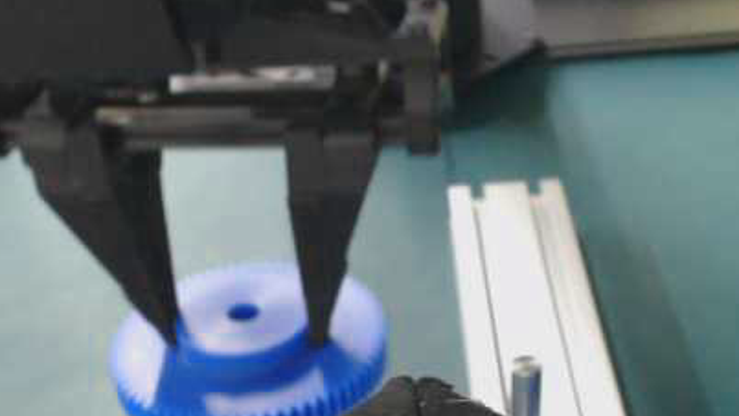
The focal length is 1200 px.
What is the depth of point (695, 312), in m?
0.671
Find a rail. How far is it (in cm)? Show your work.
Location: (530, 289)
Edges: (465, 361), (600, 323)
Apparent size = √((600 − 465)² + (361 − 323)²) = 140 px
Real size ≈ 7.5 cm
Depth = focal length × real size / apparent size = 1200 × 7.5 / 140 = 64.3 cm
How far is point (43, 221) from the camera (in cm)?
81.9
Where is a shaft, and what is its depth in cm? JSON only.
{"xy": [528, 391], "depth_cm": 48.9}
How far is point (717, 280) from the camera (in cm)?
69.3
